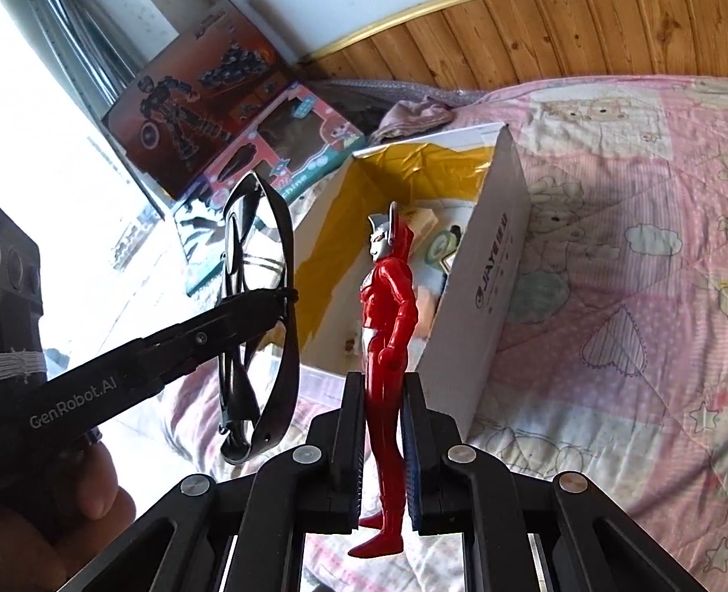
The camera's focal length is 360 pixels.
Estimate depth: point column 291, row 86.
Approximately 762mm.

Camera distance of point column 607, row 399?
Approximately 240mm.

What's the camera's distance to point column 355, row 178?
Approximately 488mm.

